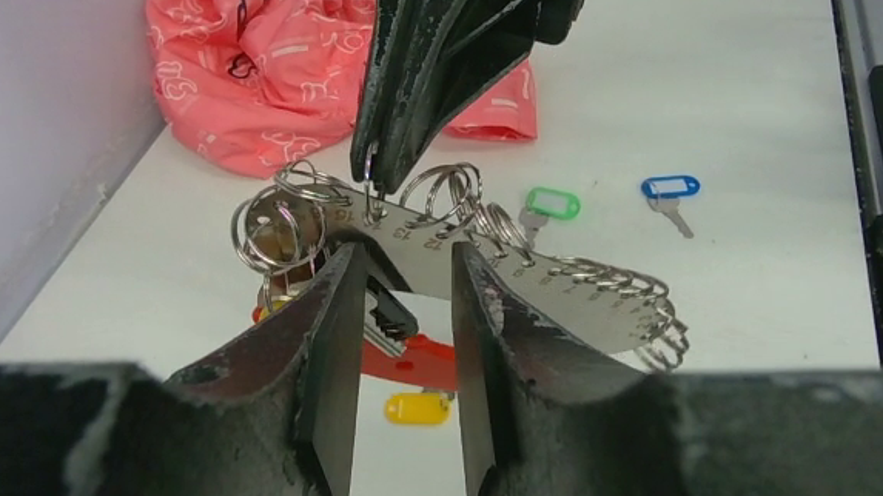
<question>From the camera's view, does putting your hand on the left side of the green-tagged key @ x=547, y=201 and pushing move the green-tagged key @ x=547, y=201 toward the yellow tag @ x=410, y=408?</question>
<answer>no</answer>
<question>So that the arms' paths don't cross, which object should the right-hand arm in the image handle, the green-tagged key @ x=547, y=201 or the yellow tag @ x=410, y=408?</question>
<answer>the green-tagged key</answer>
